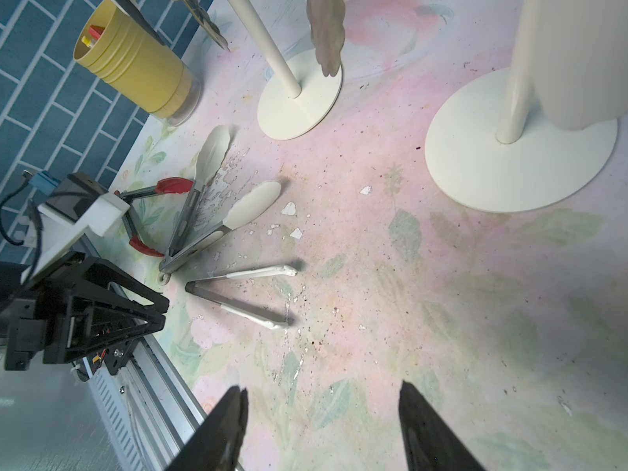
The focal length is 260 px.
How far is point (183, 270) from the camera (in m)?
0.405
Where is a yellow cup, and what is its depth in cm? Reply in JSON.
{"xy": [138, 66], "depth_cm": 42.0}
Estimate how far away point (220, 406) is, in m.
0.082
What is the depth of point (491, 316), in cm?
21.7
